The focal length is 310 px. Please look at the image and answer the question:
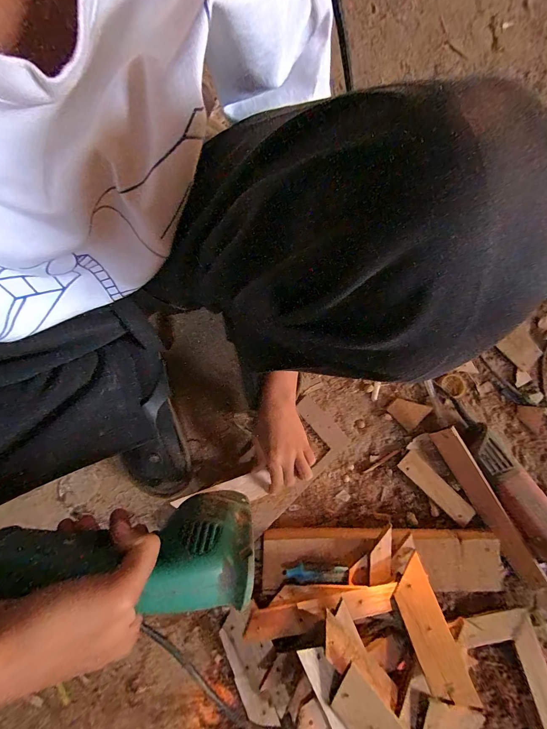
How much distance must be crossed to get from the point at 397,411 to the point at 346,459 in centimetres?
11.5

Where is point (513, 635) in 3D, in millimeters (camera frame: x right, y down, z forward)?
(358, 405, 458)

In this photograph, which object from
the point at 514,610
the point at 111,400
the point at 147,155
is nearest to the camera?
the point at 147,155

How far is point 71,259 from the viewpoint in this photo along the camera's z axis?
20.6 cm

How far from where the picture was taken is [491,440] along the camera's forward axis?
1.528 feet

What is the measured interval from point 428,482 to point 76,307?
52.3 cm

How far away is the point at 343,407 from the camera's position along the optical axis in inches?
20.28

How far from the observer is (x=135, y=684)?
1.443ft

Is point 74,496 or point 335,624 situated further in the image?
point 74,496

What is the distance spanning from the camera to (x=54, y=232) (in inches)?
6.82

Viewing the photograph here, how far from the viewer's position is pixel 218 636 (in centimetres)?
45.7

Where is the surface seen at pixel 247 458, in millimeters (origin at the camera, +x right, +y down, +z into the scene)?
(-41, 151, 488)

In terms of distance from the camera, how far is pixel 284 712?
430 millimetres

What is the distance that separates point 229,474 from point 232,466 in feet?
0.040

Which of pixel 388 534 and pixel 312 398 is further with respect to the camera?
pixel 312 398

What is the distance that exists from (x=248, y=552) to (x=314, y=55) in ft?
1.201

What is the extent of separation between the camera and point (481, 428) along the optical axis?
1.571ft

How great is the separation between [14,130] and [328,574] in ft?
1.755

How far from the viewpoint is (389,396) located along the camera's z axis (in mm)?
512

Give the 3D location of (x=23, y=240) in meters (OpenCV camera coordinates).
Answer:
(-0.136, -0.068, 0.168)

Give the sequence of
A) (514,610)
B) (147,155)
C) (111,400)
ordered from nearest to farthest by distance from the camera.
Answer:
(147,155), (111,400), (514,610)

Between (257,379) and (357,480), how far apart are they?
243 mm
